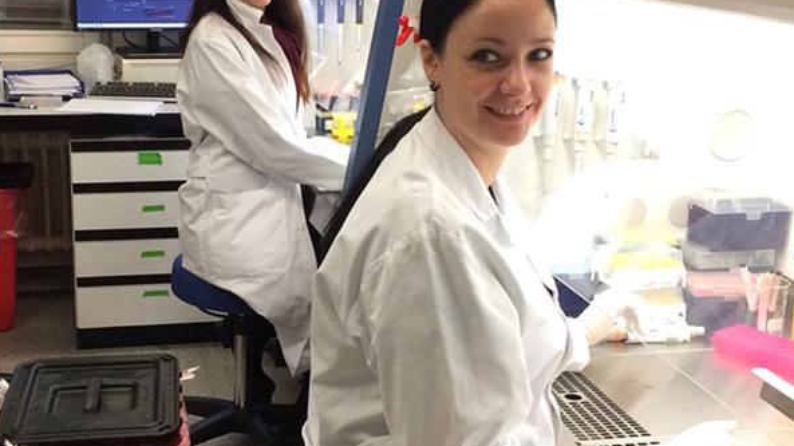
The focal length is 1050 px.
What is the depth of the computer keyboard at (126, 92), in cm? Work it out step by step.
Edges: (89, 90), (176, 96)
Physical size ≈ 30.2 cm
Apparent size = √((176 - 89)² + (96 - 90)²) = 87 px
Distance from the camera = focal length · physical size / apparent size = 1050 · 30.2 / 87 = 364.5 cm
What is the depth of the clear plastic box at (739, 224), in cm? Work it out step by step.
Edges: (686, 224), (790, 224)
Physical size ≈ 17.1 cm
Apparent size = 790 - 686 = 104 px
Distance from the camera = focal length · physical size / apparent size = 1050 · 17.1 / 104 = 172.6 cm
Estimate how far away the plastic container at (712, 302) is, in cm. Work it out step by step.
Edges: (683, 300), (748, 301)
Physical size ≈ 10.3 cm
Apparent size = √((748 - 683)² + (301 - 300)²) = 65 px
Distance from the camera = focal length · physical size / apparent size = 1050 · 10.3 / 65 = 166.4 cm
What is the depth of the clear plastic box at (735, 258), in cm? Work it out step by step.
Edges: (682, 254), (777, 263)
Physical size ≈ 15.8 cm
Apparent size = √((777 - 682)² + (263 - 254)²) = 95 px
Distance from the camera = focal length · physical size / apparent size = 1050 · 15.8 / 95 = 174.6 cm
